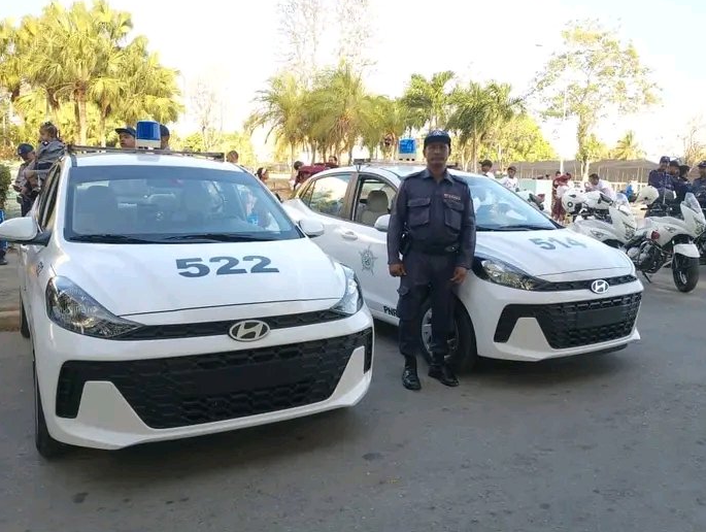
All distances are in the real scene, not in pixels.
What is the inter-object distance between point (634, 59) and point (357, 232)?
105ft

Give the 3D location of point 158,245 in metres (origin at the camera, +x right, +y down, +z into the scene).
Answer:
(-1.09, -0.11, 3.58)

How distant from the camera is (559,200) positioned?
15.9 metres

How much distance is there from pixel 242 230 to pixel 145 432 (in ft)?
4.93

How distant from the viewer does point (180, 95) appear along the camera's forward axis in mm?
32019

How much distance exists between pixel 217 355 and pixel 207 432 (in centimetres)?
39

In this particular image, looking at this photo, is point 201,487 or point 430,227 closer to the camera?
point 201,487

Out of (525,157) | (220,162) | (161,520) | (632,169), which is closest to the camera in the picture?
(161,520)

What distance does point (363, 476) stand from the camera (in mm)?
3208

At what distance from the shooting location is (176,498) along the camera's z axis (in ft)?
9.75

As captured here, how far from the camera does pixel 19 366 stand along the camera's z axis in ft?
15.9

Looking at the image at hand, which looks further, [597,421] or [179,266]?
[597,421]

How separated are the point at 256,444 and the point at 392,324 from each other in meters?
2.26

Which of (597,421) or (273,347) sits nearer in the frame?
(273,347)

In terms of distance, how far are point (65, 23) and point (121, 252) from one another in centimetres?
2768

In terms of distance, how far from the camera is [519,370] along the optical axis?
16.1 ft

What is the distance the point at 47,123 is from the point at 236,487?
6.46 m

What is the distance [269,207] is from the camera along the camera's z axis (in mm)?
4486

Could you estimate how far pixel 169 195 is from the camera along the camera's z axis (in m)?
4.18

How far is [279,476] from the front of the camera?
3192mm

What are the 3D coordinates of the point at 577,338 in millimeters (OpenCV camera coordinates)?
(1577, 510, 4493)

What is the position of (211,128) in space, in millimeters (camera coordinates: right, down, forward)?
(-10047, -9790, 45602)

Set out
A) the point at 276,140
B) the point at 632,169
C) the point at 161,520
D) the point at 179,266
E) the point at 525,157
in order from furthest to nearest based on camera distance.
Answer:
the point at 525,157, the point at 632,169, the point at 276,140, the point at 179,266, the point at 161,520
